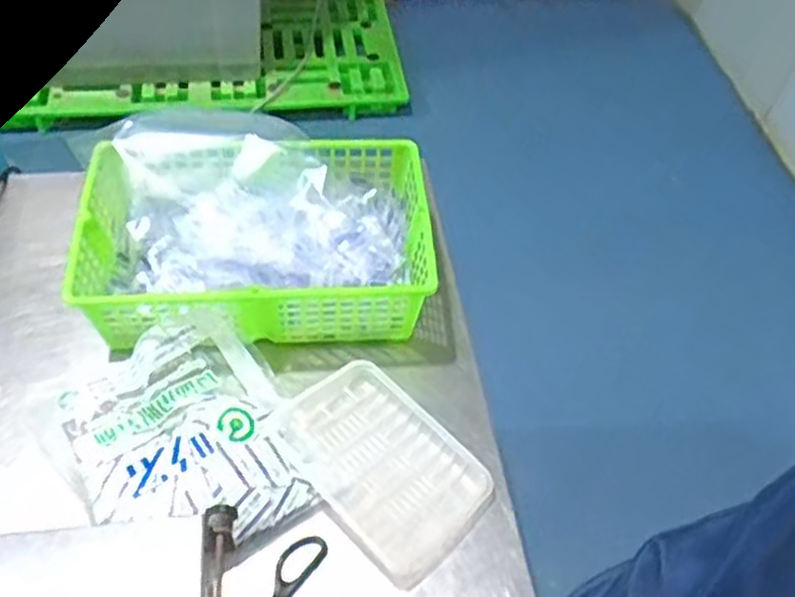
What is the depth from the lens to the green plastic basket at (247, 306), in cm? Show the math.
Opposite edges: (70, 247), (434, 245)
True span across the view ≈ 37.4 cm
Span in pixels = √((434 − 70)² + (247 − 245)²) = 364 px
Focal length ≈ 760 px
Depth = focal length × true span ÷ span in pixels = 760 × 37.4 ÷ 364 = 78.1 cm
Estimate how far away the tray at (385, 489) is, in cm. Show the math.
Opposite edges: (305, 389), (455, 548)
True span across the view ≈ 19.8 cm
Span in pixels = √((455 − 305)² + (548 − 389)²) = 219 px
Depth = focal length × true span ÷ span in pixels = 760 × 19.8 ÷ 219 = 68.7 cm
